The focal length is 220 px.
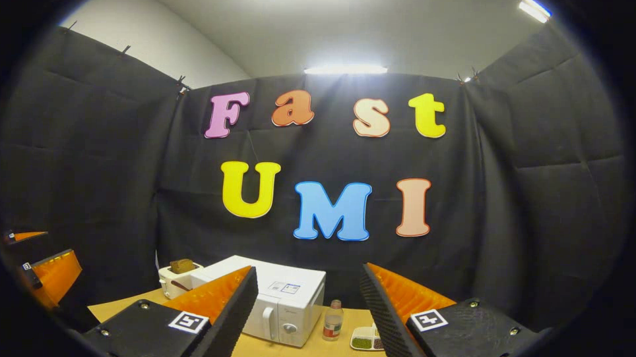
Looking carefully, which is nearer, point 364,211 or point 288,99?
point 364,211

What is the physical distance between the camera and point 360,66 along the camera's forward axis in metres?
2.910

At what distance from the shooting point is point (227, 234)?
1.005 m

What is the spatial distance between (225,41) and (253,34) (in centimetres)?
51.2

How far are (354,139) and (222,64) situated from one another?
3112 millimetres

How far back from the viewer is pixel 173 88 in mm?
1268

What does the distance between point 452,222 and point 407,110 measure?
67.3cm

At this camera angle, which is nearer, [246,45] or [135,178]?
[135,178]

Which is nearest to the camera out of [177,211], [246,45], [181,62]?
[177,211]

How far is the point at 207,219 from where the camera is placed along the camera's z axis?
3.374 feet

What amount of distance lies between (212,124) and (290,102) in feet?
1.663

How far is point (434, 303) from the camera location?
8.1 centimetres

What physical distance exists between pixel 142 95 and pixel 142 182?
72.0cm

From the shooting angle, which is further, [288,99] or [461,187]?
[288,99]

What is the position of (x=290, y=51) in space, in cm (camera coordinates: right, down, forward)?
(-40.0, -224.8, 272.6)

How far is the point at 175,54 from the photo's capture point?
1.846 metres

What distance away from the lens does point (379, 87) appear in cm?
105.4

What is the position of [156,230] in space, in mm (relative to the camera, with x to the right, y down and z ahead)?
(-996, 368, 986)

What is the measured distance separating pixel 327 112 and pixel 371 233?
2.345 ft

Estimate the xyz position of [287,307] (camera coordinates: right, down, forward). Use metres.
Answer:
(-0.078, 0.393, 0.466)

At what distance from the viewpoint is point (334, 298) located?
86.3 centimetres

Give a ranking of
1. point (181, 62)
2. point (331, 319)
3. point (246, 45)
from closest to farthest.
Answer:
point (331, 319)
point (181, 62)
point (246, 45)

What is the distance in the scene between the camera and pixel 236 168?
1.064 m
